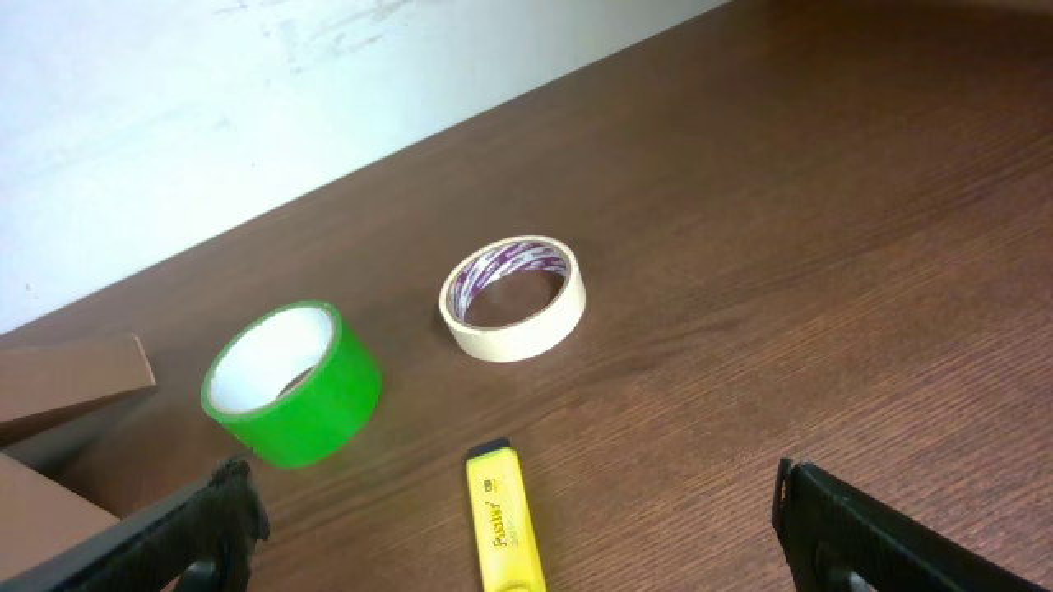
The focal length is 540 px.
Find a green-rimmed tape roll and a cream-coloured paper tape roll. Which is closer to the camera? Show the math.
Green-rimmed tape roll: at (287, 351), depth ≈ 35.5 cm
Cream-coloured paper tape roll: at (514, 342), depth ≈ 31.0 cm
Compare the depths: 31.0 < 35.5
Answer: cream-coloured paper tape roll
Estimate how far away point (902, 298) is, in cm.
27.2
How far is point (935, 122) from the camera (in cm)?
36.6
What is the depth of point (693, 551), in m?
0.21
